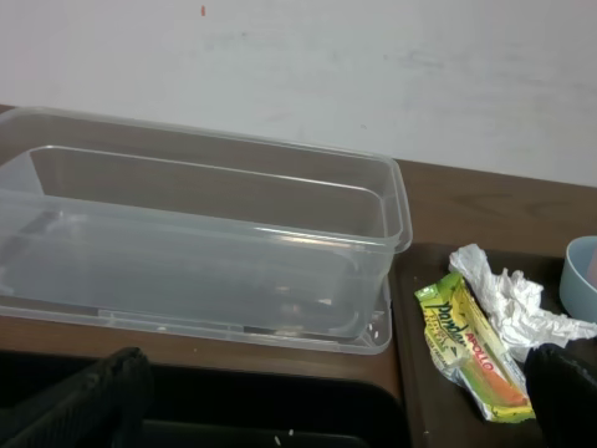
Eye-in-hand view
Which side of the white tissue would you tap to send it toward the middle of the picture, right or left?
right
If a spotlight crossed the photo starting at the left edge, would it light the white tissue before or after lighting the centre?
after
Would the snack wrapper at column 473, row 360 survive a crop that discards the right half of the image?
no
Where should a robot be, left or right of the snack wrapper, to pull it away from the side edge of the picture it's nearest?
left
